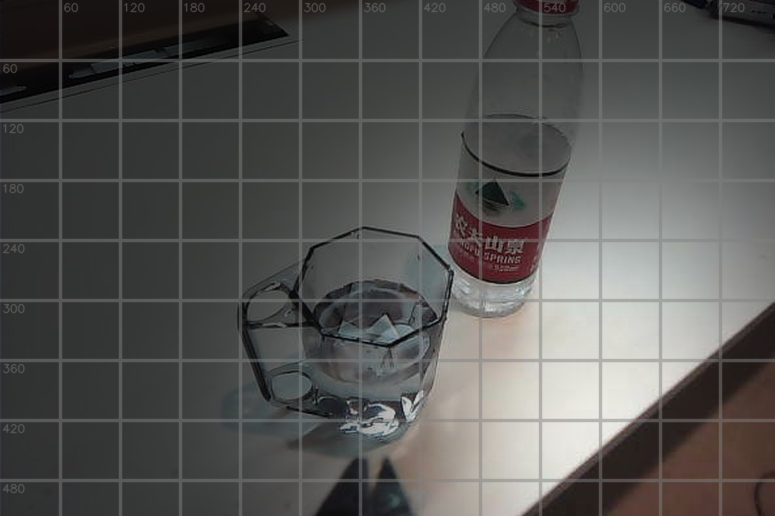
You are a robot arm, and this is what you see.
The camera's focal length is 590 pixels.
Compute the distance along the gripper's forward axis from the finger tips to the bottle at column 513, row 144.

About 24.4 centimeters along the axis.

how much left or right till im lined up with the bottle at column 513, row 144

I'd say 5.2 centimeters right.

